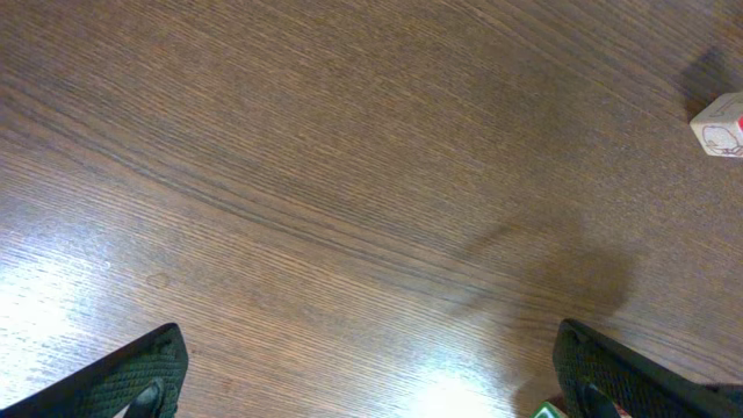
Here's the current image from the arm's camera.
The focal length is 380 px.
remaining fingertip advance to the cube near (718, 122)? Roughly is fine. Only counting the approach direction, the cube near (718, 122) is forward of the fingertip plane by 16 centimeters.
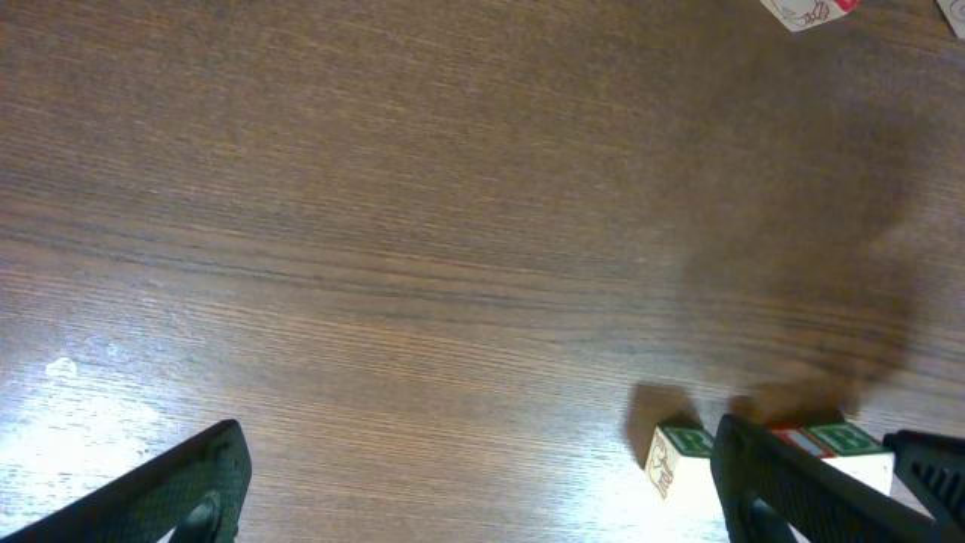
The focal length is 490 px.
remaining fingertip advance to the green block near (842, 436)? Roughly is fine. Only counting the approach direction, the green block near (842, 436) is forward of the fingertip plane by 12 centimeters.
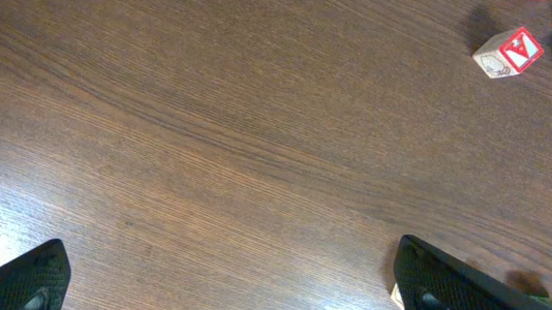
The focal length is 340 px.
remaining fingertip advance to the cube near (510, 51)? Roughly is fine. Only counting the approach direction, the cube near (510, 51) is forward of the fingertip plane by 22 centimeters.
